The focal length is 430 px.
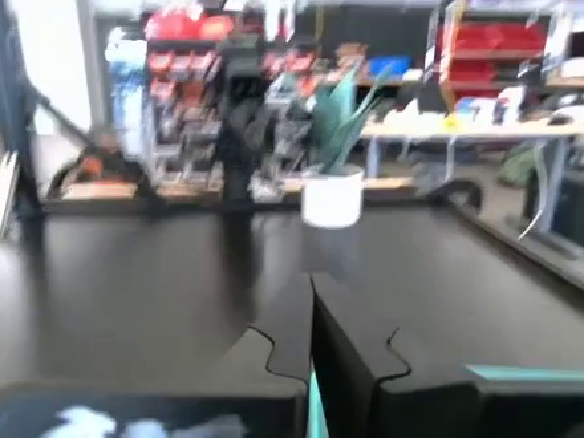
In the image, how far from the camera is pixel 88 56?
374.0 cm

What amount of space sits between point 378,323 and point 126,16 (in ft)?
13.919

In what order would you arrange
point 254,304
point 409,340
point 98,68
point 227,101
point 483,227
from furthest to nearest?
point 98,68
point 483,227
point 227,101
point 254,304
point 409,340

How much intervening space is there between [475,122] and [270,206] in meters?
1.906

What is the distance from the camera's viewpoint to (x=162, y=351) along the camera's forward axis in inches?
14.90

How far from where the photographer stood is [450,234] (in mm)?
656

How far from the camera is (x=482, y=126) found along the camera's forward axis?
2.250m

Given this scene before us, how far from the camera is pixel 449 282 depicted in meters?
0.516

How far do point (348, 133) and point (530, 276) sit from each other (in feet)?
0.985

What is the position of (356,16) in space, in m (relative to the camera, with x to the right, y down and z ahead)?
(0.565, -1.796, 3.866)

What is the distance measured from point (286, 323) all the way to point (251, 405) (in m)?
0.042

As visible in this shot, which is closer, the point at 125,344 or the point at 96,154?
the point at 125,344

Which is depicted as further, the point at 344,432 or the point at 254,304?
the point at 254,304

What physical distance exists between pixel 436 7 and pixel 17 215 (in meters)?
4.082

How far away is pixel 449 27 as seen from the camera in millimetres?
3926

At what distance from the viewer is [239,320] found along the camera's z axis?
427 mm

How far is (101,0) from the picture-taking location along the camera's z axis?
3.597m

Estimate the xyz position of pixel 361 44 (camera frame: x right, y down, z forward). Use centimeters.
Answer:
(62.4, -158.0, 395.2)

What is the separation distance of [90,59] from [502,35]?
371.6 cm

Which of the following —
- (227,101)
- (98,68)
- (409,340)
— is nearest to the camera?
(409,340)

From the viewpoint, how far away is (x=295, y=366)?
6.2 centimetres

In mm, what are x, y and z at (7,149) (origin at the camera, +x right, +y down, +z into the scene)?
(-462, -113, 672)
